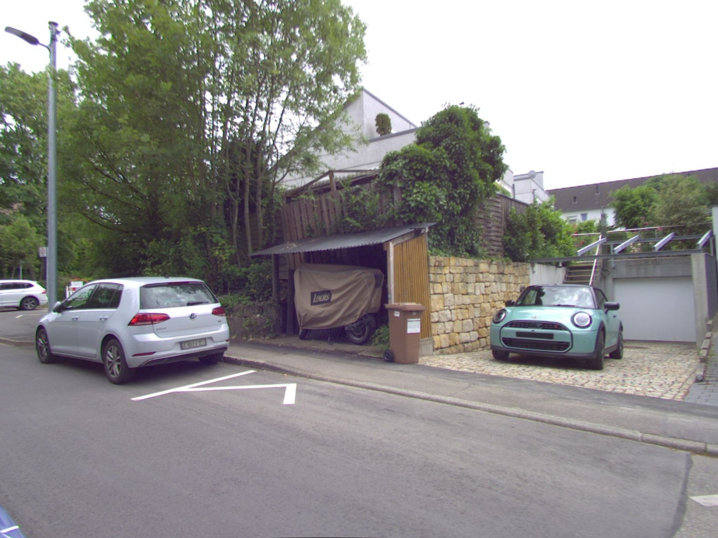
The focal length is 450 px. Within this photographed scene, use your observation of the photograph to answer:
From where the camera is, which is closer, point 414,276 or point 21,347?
point 414,276

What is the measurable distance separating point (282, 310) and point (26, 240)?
24.5m

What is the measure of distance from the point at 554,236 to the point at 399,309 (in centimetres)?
937

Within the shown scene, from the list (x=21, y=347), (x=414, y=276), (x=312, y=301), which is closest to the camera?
(x=414, y=276)

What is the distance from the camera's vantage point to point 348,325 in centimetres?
816

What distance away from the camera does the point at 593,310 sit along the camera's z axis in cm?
727

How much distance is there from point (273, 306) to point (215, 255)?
222 centimetres

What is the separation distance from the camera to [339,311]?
8305 mm

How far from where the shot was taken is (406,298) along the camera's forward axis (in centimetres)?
773

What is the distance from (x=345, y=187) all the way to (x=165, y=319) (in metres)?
5.77

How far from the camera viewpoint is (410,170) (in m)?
9.10

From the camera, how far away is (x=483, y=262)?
1030cm

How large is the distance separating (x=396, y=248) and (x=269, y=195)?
4684mm

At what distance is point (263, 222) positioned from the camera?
11825mm

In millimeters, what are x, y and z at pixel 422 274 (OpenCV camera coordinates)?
(1142, 102, 8220)

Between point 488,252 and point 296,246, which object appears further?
point 488,252

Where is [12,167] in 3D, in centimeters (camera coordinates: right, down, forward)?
(-2558, -727, 3134)

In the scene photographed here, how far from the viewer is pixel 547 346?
280 inches

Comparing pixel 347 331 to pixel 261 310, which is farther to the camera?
pixel 261 310

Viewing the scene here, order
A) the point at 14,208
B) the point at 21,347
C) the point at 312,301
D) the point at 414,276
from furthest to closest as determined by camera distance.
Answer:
the point at 14,208 → the point at 21,347 → the point at 312,301 → the point at 414,276

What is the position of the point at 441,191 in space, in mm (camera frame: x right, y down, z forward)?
(1632, -1502, 9009)

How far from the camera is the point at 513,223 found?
12407mm

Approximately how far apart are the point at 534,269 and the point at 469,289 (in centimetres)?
427
